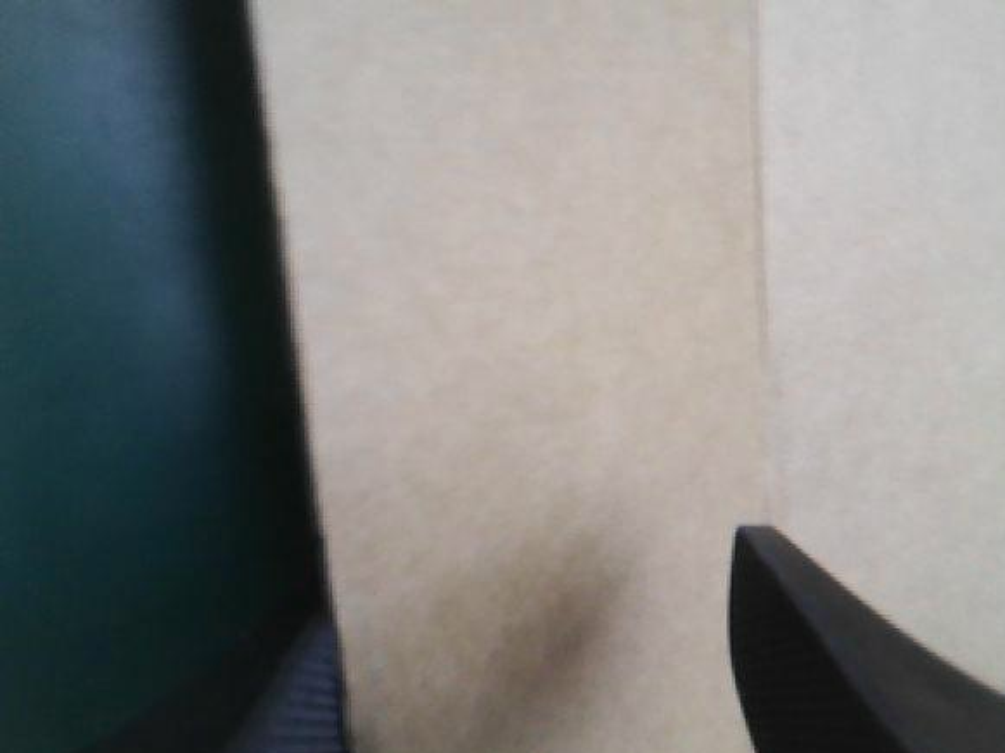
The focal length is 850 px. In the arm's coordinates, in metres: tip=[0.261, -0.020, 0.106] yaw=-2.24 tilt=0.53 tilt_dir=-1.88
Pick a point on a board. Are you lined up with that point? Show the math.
Board: pixel (521, 347)
Where the gripper would land: (555, 594)
Error right in the image ≈ -0.003 m
Error up in the image ≈ 0.036 m
Image right, in the arm's axes = (cos(yaw), sin(yaw)) = (cos(-2.24), sin(-2.24)) = (-0.620, -0.784)
Image up, in the arm's axes = (-sin(yaw), cos(yaw)) = (0.784, -0.620)
Move = error right × image right + error up × image up = -0.003 × (-0.620, -0.784) + 0.036 × (0.784, -0.620) = (0.030, -0.020) m
New position = tip + move = (0.261, -0.020) + (0.030, -0.020) = (0.291, -0.040) m
Length of the move = √(0.030² + (-0.020)²) = 0.036 m
Lined up (within 0.02 m)? 0.036 ≥ 0.02, so no
